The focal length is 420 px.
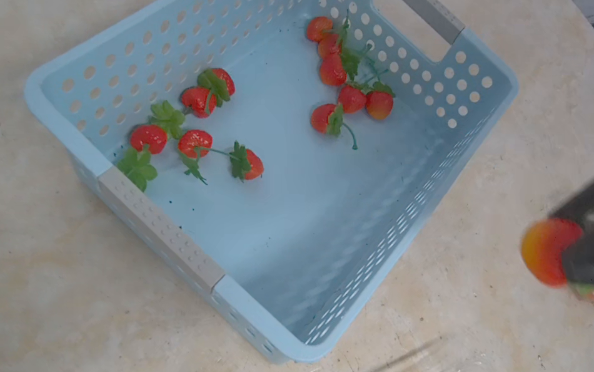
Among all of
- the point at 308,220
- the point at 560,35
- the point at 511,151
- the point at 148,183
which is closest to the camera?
the point at 148,183

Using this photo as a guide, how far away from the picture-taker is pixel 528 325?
0.349 m

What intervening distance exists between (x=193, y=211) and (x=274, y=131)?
0.099 m

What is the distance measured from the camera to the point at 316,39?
16.49 inches

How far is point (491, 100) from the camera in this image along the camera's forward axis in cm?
35.9

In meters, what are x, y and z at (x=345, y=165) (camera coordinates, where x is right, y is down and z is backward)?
(0.041, -0.013, -0.366)

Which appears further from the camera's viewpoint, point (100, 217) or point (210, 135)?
point (210, 135)

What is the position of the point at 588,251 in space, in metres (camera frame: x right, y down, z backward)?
(0.100, 0.022, -0.145)

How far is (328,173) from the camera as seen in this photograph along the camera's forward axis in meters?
0.358

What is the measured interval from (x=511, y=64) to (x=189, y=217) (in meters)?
0.419

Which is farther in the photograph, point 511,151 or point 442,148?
point 511,151

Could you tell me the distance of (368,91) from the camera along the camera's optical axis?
401 mm

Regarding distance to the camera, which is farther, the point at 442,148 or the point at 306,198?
the point at 442,148

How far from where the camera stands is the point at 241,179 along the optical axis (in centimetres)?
32.7

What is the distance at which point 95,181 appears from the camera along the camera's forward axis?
242 mm

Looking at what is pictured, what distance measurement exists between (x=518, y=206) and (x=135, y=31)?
356 millimetres

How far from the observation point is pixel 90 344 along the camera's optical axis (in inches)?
9.72

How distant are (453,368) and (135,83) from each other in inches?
11.80

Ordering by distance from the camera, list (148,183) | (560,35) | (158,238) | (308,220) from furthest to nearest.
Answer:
(560,35)
(308,220)
(148,183)
(158,238)

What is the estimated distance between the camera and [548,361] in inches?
13.32

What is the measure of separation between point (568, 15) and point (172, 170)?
57.3 cm

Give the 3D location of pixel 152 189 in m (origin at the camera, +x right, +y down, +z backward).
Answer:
(-0.104, 0.004, -0.305)
